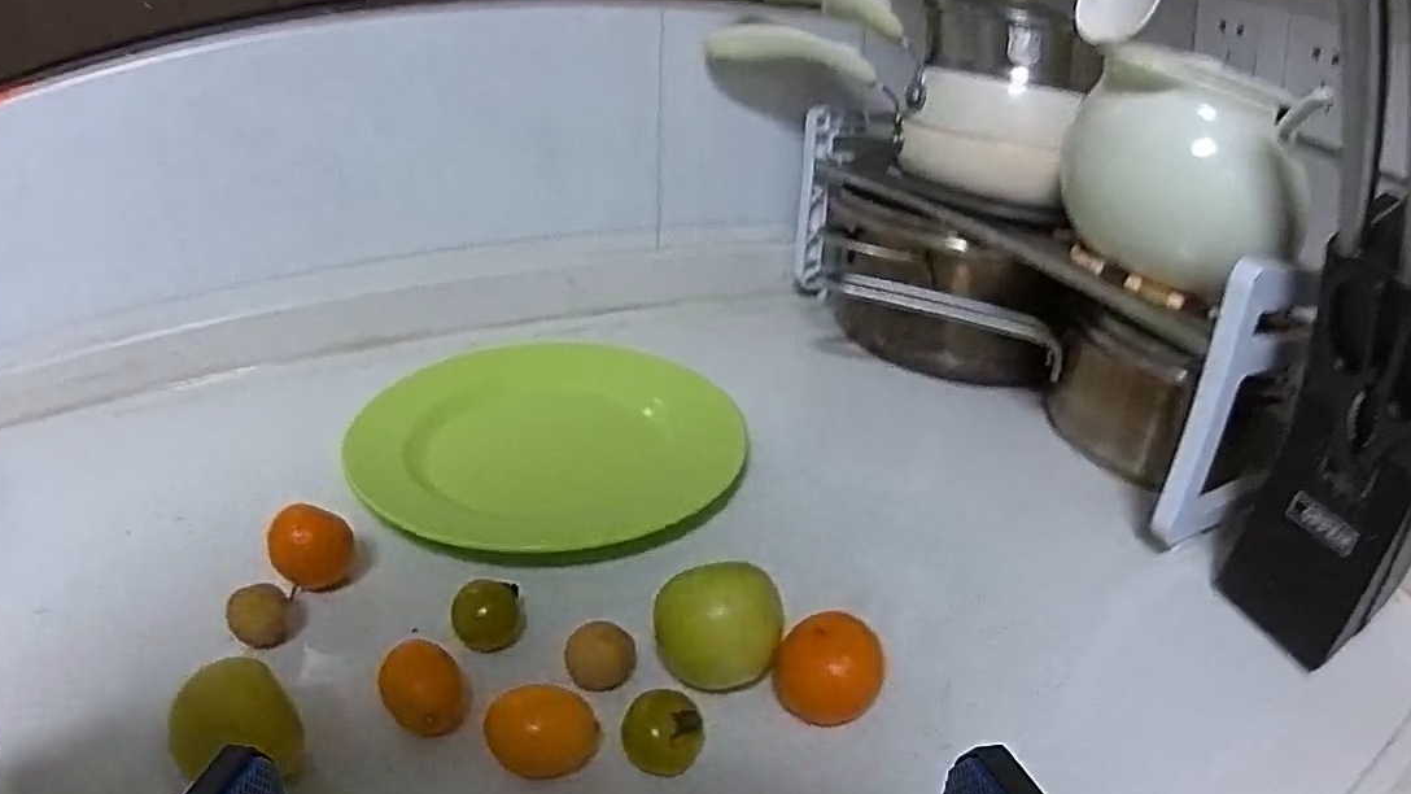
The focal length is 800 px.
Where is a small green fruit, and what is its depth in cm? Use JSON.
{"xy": [663, 732], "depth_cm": 26.1}
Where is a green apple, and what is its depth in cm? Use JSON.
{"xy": [717, 625], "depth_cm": 28.2}
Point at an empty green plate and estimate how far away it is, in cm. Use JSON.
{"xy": [546, 450], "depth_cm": 44.6}
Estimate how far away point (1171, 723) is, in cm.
27.7
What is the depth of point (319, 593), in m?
0.350
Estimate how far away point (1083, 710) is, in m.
0.288
